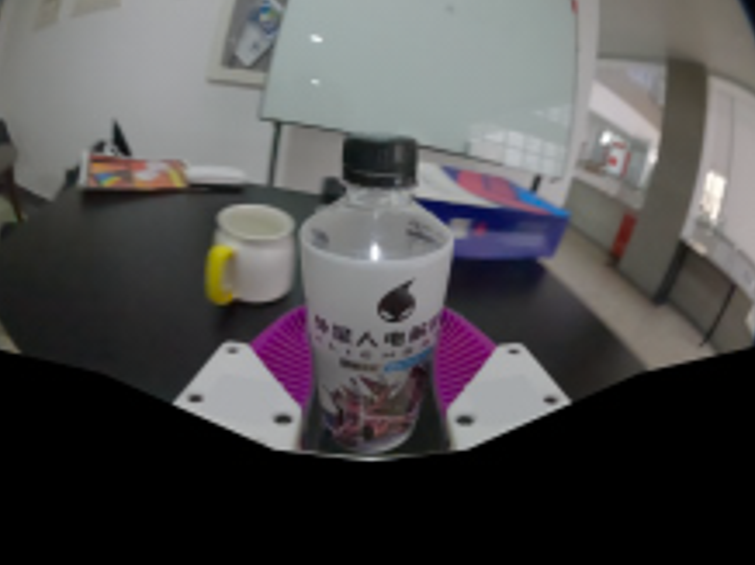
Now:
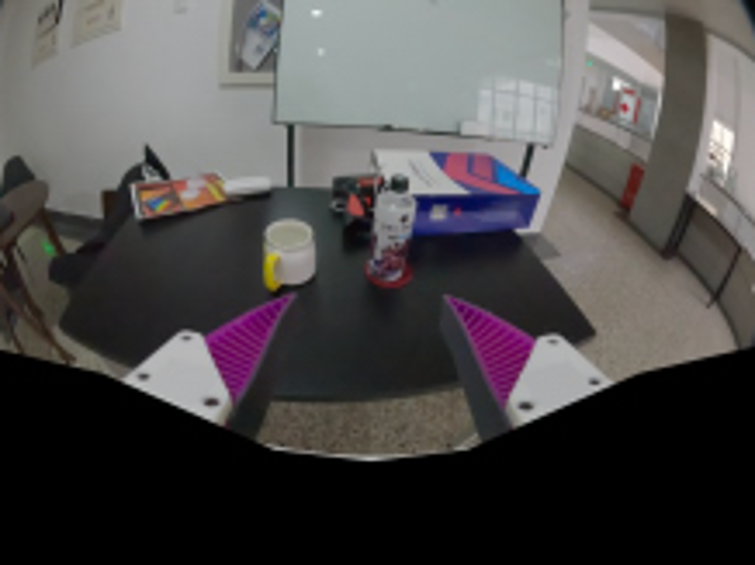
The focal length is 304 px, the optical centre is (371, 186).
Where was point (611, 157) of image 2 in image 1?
[600, 208]
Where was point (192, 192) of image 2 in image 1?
[149, 174]
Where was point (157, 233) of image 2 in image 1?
[99, 209]
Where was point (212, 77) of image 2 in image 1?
[202, 70]
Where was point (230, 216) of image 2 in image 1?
[188, 206]
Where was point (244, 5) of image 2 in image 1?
out of view
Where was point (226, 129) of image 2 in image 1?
[207, 130]
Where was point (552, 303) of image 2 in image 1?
[598, 339]
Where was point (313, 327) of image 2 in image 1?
hidden
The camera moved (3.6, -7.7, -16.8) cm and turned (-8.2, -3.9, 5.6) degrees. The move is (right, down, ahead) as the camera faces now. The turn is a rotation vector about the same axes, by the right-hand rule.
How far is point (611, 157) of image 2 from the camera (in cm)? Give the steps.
In image 1: (600, 208)
Lens distortion: too large to triangulate
Depth ≈ 333.9 cm
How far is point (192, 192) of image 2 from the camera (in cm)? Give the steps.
In image 1: (149, 174)
Lens distortion: too large to triangulate
Depth ≈ 72.4 cm
